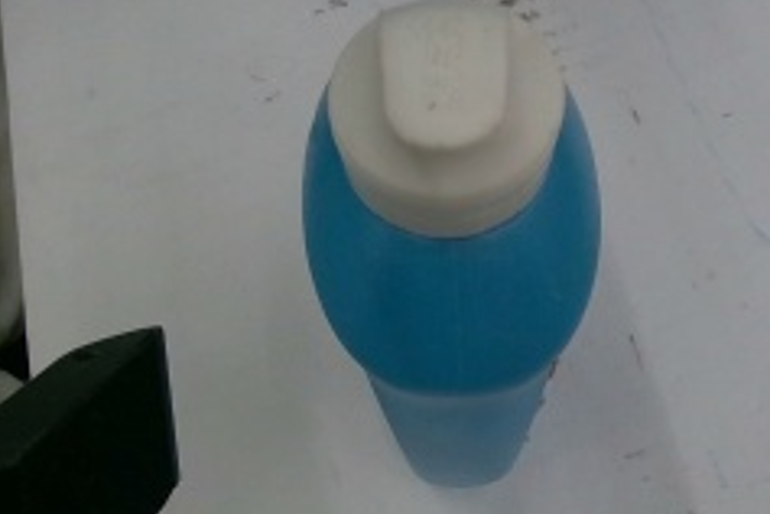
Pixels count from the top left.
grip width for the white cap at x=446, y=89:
3.0 centimetres
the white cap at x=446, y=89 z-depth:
8.5 centimetres
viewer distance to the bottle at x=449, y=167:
8.7 centimetres
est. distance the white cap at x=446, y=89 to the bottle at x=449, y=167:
0.9 centimetres
